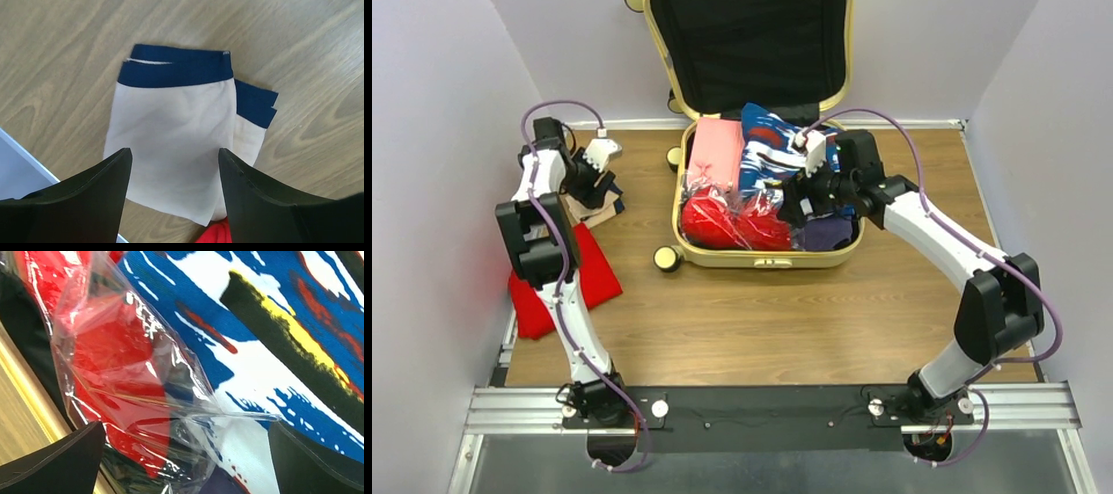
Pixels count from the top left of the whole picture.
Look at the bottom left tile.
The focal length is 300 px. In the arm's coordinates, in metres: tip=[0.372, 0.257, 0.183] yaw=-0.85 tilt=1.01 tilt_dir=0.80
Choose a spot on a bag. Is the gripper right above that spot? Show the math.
Bag: at (126, 379)
Going straight down, the gripper lands at: (196, 428)
Offset right in the image: about -0.039 m
Offset up in the image: about 0.029 m
Image right, in the arm's axes = (cos(yaw), sin(yaw)) = (cos(-0.85), sin(-0.85)) = (0.660, -0.751)
Image up, in the arm's axes = (-sin(yaw), cos(yaw)) = (0.751, 0.660)
Move = offset right * image right + offset up * image up = -0.039 * (0.660, -0.751) + 0.029 * (0.751, 0.660) = (-0.004, 0.048) m
New position = tip + move = (0.372, 0.257) + (-0.004, 0.048) = (0.368, 0.305) m
Distance to move = sqrt((-0.004)^2 + 0.048^2) = 0.048 m
Lined up (within 0.02 m)? 0.048 >= 0.02, so no
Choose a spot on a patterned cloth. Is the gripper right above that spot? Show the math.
Patterned cloth: at (318, 317)
Going straight down, the gripper lands at: (196, 428)
Offset right in the image: about 0.076 m
Offset up in the image: about 0.064 m
Image right, in the arm's axes = (cos(yaw), sin(yaw)) = (cos(-0.85), sin(-0.85)) = (0.660, -0.751)
Image up, in the arm's axes = (-sin(yaw), cos(yaw)) = (0.751, 0.660)
Move = offset right * image right + offset up * image up = 0.076 * (0.660, -0.751) + 0.064 * (0.751, 0.660) = (0.098, -0.015) m
New position = tip + move = (0.372, 0.257) + (0.098, -0.015) = (0.470, 0.242) m
Distance to move = sqrt(0.098^2 + (-0.015)^2) = 0.099 m
Lined up (within 0.02 m)? 0.099 >= 0.02, so no
